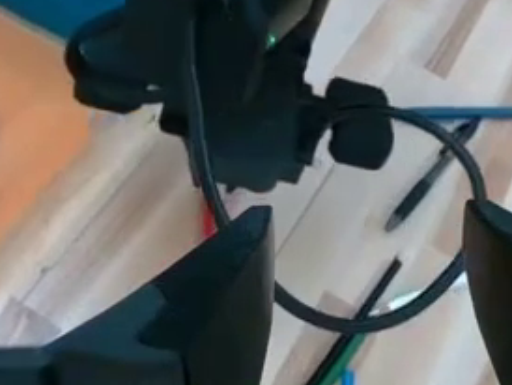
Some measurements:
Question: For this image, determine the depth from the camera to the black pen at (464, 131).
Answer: Along the camera's viewing axis, the black pen at (464, 131) is 521 mm out.

